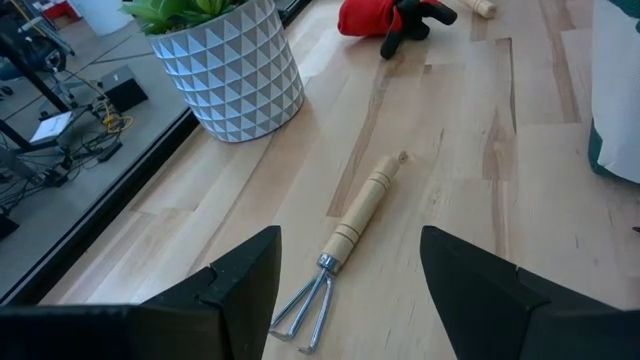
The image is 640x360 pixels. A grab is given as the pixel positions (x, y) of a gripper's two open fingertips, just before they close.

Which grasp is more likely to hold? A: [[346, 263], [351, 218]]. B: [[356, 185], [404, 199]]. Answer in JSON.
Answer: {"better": "B", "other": "too_narrow"}

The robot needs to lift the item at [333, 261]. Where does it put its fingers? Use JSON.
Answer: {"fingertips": [[328, 230], [372, 249]]}

